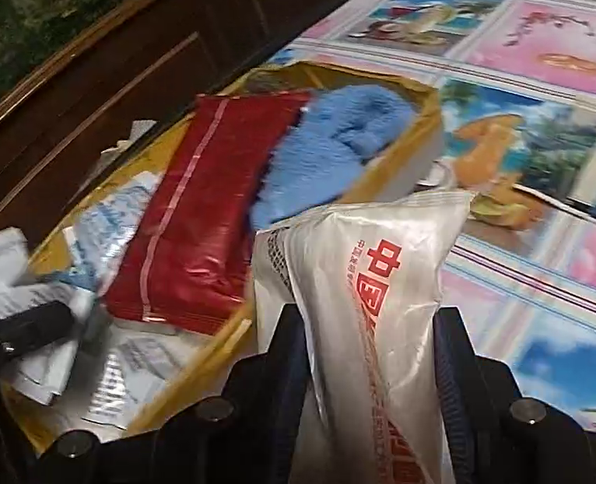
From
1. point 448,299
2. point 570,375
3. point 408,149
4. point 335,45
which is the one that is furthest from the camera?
point 335,45

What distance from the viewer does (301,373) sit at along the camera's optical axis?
0.104 m

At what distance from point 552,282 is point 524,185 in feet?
0.212

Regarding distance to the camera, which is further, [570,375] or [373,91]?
[373,91]

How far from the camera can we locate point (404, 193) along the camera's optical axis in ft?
0.879

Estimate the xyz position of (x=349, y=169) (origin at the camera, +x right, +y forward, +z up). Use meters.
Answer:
(0.027, 0.250, 0.038)

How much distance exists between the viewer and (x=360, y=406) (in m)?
0.104

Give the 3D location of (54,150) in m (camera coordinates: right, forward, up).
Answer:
(-0.541, 0.943, 0.184)

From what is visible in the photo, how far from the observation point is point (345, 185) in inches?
9.65

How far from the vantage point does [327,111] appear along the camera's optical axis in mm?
271

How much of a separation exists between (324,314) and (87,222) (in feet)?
0.767

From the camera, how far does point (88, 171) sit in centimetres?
101.6

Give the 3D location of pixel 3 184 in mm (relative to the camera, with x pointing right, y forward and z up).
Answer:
(-637, 884, 103)

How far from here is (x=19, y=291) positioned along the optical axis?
0.229 metres

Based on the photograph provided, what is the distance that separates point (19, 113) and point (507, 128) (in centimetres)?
93.8

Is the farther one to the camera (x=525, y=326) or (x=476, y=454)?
(x=525, y=326)

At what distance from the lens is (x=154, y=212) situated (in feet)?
0.849

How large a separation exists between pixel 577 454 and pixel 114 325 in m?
0.260

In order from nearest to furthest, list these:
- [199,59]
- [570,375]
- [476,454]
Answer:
[476,454] → [570,375] → [199,59]

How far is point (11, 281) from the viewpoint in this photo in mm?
229

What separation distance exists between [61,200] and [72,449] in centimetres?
105.0

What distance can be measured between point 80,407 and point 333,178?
0.627ft

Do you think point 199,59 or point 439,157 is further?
point 199,59
